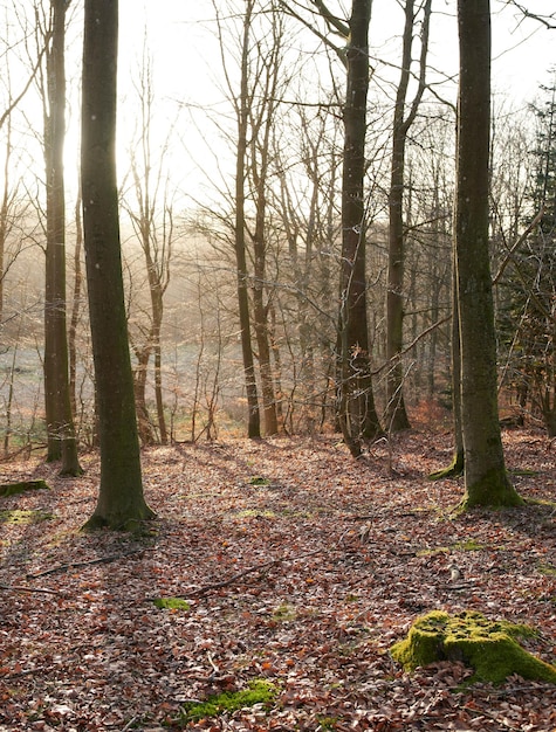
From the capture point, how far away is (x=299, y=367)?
2225 centimetres

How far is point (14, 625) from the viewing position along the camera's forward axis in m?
5.54

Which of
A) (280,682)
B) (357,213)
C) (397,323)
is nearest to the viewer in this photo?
(280,682)

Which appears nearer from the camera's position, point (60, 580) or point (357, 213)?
point (60, 580)

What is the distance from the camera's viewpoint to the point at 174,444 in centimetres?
1930

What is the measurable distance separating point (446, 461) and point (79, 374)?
60.2 feet

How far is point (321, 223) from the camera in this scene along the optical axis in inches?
893

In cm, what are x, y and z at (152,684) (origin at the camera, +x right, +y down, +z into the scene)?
(-88, 223, 448)

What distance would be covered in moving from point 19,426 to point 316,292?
458 inches

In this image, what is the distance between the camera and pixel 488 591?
5.64 meters

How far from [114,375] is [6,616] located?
340cm

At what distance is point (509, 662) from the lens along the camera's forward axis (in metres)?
4.10

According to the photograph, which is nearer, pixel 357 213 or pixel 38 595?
pixel 38 595

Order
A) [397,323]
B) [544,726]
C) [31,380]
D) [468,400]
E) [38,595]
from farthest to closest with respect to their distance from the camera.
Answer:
[31,380] → [397,323] → [468,400] → [38,595] → [544,726]

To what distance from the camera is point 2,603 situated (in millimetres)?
6059

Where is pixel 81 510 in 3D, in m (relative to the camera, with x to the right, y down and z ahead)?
(-3.11, 2.29, 10.12)

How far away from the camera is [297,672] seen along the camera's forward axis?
4527 millimetres

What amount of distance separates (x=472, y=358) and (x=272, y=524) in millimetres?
3407

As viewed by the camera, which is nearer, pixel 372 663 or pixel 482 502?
pixel 372 663

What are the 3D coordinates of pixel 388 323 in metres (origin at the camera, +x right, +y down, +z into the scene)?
(2.73, -1.06, 15.83)

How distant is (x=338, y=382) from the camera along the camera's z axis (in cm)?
1016

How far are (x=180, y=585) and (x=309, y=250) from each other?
16366mm

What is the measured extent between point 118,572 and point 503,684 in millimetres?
4367
